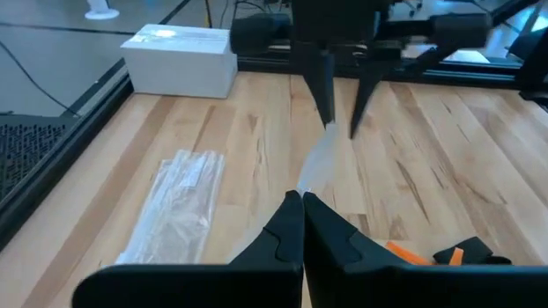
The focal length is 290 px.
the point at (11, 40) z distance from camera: 94.1 inches
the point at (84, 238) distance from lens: 11.1 inches
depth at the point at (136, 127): 16.4 inches
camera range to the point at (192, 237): 11.4 inches
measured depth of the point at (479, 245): 10.6 inches
